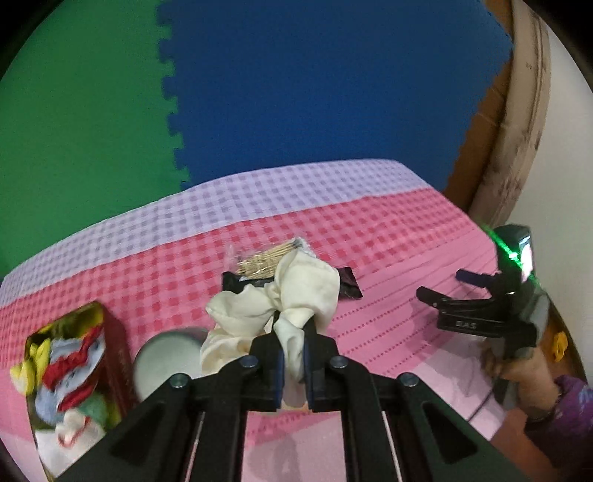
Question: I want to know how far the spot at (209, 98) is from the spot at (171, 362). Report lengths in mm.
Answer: 394 mm or so.

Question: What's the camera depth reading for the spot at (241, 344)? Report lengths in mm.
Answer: 110 mm or so.

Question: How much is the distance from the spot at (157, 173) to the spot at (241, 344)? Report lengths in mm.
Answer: That's roughly 398 mm.

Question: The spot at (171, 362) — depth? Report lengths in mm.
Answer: About 151 mm.

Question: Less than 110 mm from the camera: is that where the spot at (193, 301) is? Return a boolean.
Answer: False

